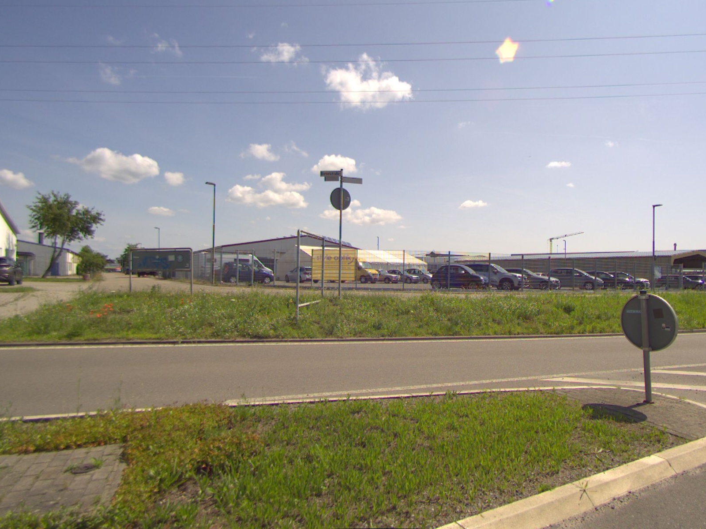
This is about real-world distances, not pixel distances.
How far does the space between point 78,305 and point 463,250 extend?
18.0 metres

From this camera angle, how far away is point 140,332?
337 inches

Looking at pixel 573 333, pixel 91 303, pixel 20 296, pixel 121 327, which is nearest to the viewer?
pixel 121 327

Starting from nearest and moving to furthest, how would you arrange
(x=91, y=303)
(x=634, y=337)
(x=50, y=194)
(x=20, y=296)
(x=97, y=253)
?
(x=634, y=337) → (x=91, y=303) → (x=20, y=296) → (x=50, y=194) → (x=97, y=253)

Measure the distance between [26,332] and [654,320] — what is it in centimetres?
998

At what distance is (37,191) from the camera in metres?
39.3

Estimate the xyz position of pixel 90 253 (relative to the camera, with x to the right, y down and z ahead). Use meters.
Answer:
(-25.24, -1.02, 43.73)

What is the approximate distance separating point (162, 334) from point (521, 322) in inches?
318

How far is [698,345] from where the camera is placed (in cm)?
894

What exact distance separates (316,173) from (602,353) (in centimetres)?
800

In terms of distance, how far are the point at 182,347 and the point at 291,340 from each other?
1956mm

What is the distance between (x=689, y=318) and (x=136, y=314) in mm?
14474

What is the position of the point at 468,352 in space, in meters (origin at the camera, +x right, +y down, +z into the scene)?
(2.10, 1.53, 7.73)

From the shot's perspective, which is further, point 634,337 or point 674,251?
point 674,251

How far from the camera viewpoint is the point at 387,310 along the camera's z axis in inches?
426

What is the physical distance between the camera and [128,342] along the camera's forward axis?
26.8ft

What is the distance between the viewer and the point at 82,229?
4161cm

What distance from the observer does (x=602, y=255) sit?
60.0 m

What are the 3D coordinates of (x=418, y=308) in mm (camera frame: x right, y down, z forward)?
(1652, 1062, 10813)

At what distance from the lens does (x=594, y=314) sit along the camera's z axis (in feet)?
38.3

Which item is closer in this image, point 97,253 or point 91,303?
point 91,303

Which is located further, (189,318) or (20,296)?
(20,296)

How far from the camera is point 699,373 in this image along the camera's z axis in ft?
21.0
